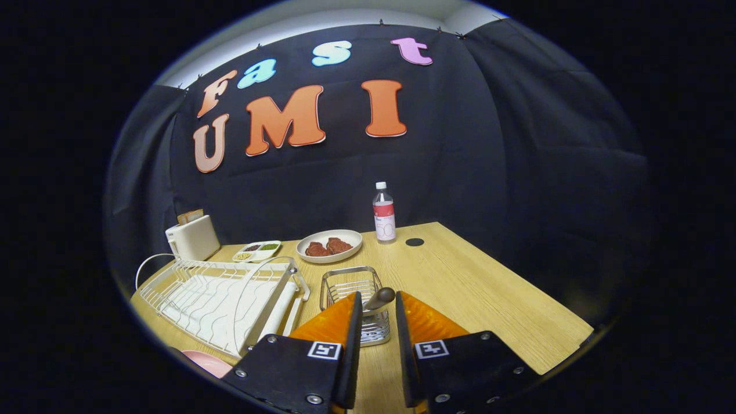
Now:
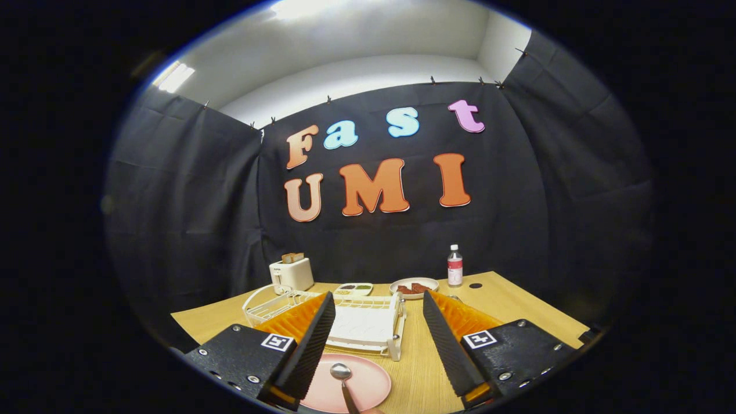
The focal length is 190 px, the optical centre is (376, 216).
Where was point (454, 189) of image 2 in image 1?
[386, 117]
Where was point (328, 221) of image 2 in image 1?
[233, 166]
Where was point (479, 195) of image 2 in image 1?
[418, 127]
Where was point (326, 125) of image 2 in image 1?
[246, 67]
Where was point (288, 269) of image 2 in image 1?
[180, 233]
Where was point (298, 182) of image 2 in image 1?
[205, 128]
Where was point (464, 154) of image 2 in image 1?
[402, 82]
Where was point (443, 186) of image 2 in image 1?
[372, 113]
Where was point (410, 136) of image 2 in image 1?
[336, 64]
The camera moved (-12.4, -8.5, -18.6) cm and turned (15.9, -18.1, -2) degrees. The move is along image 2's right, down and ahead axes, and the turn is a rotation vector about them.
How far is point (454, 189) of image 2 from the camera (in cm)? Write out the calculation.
In image 1: (386, 117)
Lens distortion: too large to triangulate
Depth by eye ≈ 85.4 cm
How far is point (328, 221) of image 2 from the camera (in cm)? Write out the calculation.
In image 1: (233, 166)
Lens distortion: too large to triangulate
Depth by eye ≈ 100.8 cm
